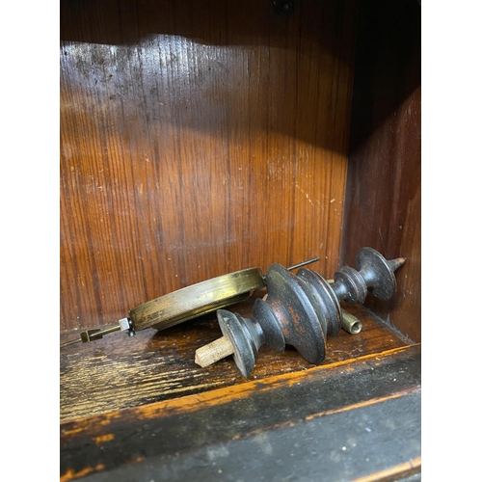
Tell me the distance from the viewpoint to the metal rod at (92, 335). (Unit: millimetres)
305
